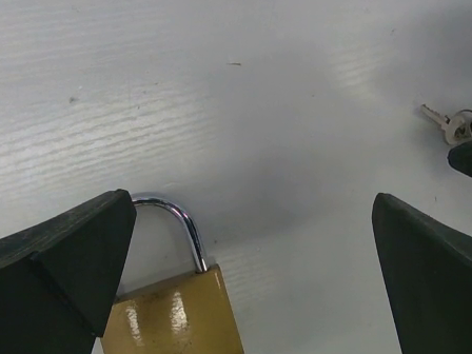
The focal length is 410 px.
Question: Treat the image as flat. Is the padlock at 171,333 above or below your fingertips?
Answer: below

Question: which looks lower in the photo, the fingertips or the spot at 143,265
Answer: the spot at 143,265

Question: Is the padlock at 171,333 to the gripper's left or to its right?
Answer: left

